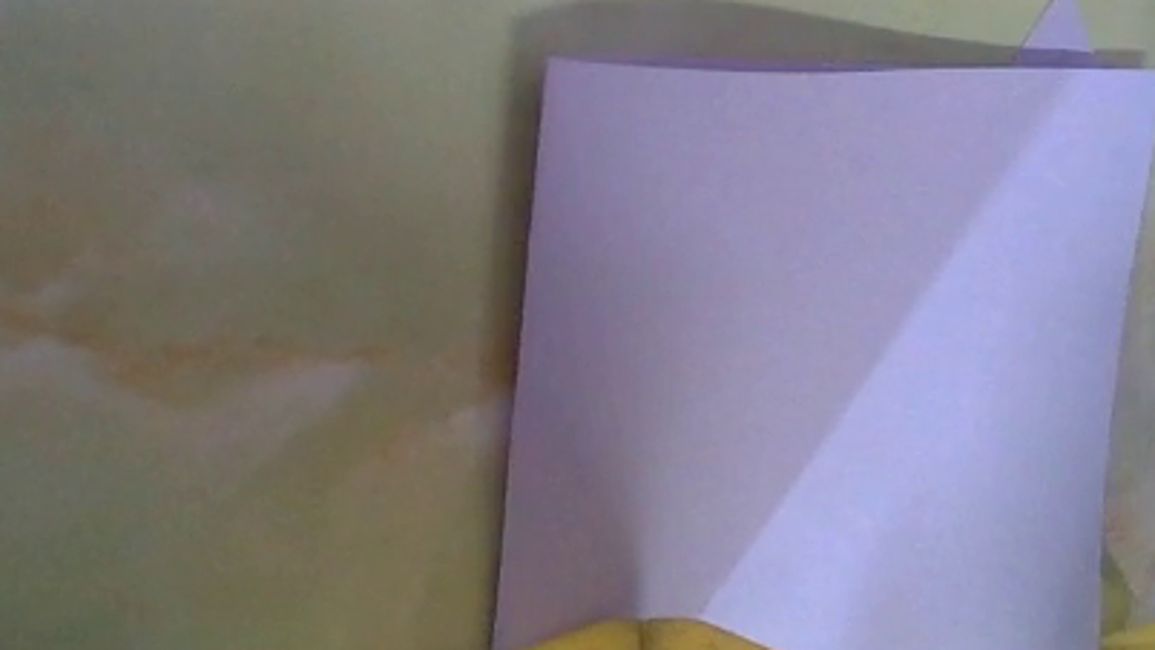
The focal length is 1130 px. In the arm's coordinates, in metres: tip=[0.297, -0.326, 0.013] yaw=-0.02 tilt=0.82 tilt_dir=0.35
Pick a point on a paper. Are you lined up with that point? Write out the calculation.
Paper: pixel (860, 343)
Going straight down, the gripper lands at: (642, 608)
Error right in the picture ≈ 0.028 m
Error up in the picture ≈ 0.018 m
Picture right, in the arm's axes = (cos(yaw), sin(yaw)) = (cos(-0.02), sin(-0.02)) = (1.000, -0.020)
Picture up, in the arm's axes = (-sin(yaw), cos(yaw)) = (0.020, 1.000)
Move = error right · picture right + error up · picture up = 0.028 · (1.000, -0.020) + 0.018 · (0.020, 1.000) = (0.028, 0.017) m
Target = tip + move = (0.297, -0.326) + (0.028, 0.017) = (0.325, -0.309) m
Length of the move = √(0.028² + 0.017²) = 0.033 m
Lined up (within 0.02 m)? 0.033 ≥ 0.02, so no
